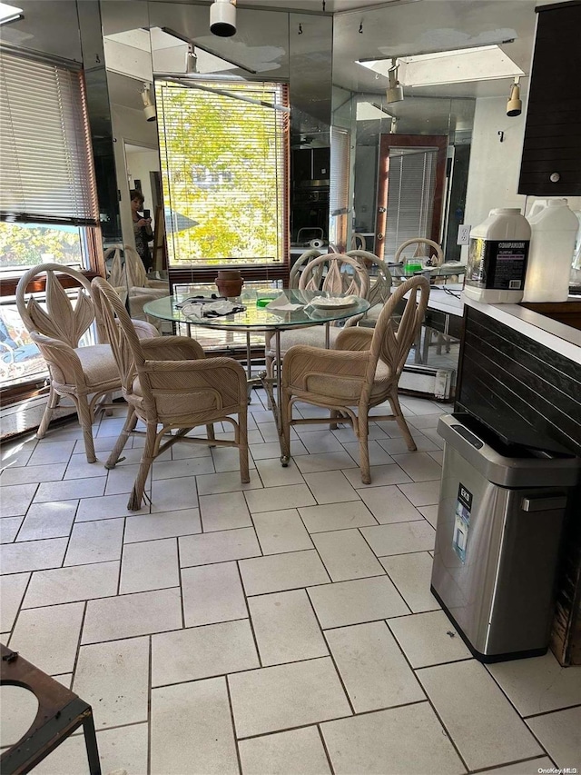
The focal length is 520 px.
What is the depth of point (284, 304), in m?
2.721
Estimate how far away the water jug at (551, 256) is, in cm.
178.1
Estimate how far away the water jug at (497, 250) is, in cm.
181.3
